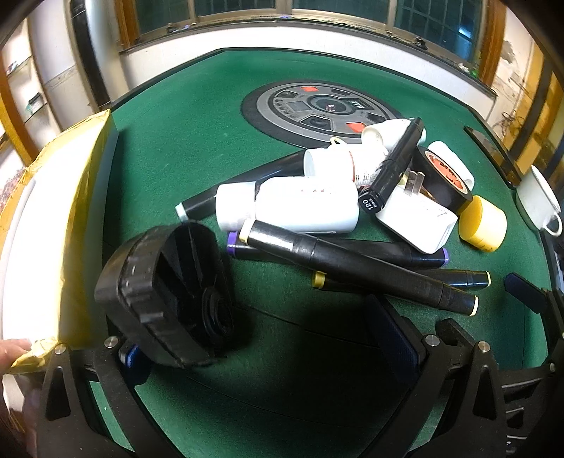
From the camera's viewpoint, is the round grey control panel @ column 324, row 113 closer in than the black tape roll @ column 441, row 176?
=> no
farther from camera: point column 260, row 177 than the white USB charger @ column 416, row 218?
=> yes
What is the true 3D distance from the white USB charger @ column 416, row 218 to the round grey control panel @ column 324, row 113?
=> 17.7 centimeters
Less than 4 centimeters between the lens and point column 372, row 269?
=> no
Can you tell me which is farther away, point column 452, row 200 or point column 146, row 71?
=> point column 146, row 71
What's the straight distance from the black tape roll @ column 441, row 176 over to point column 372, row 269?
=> 9.0 centimeters
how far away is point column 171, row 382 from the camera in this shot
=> 8.8 centimeters
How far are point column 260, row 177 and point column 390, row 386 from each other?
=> 15.7 centimeters
